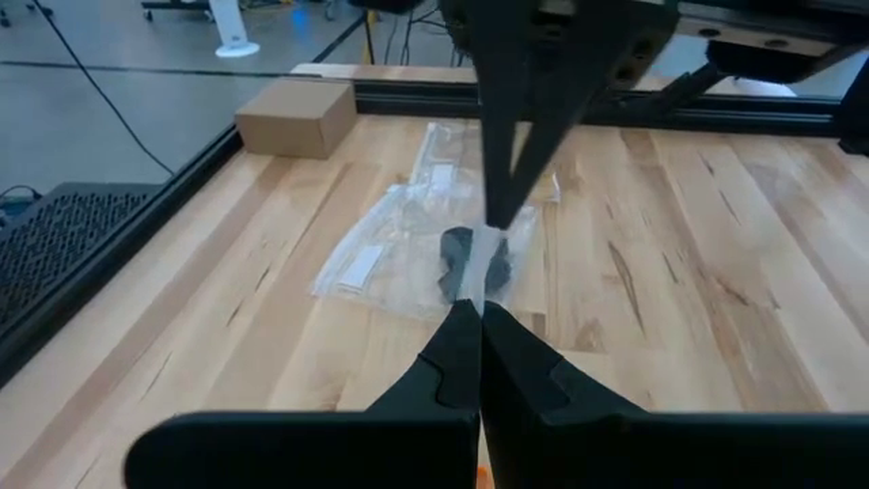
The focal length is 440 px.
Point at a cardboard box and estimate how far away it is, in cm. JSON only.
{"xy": [296, 120], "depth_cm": 48.3}
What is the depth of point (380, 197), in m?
0.453
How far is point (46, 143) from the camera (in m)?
2.202
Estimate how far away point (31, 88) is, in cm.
274.1
